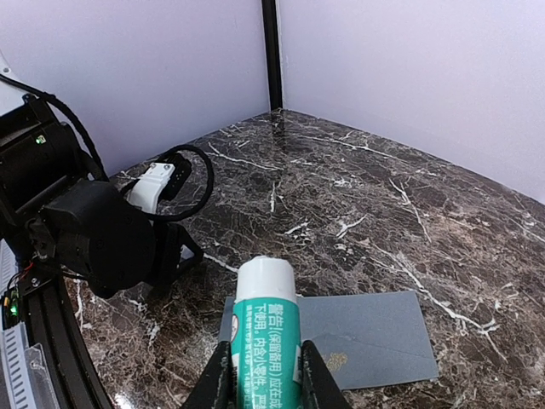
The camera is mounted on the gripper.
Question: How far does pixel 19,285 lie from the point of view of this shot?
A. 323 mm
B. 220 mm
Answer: A.

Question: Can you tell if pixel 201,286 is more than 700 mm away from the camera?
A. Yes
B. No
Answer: B.

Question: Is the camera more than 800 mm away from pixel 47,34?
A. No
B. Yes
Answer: A.

